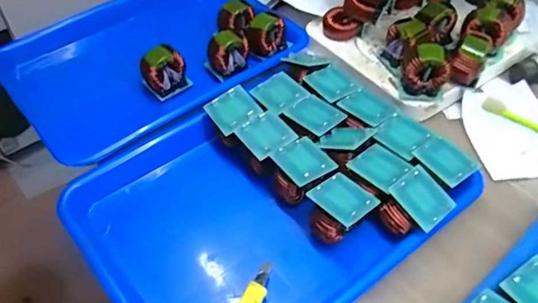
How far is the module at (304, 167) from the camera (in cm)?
42.5
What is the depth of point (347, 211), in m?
0.377
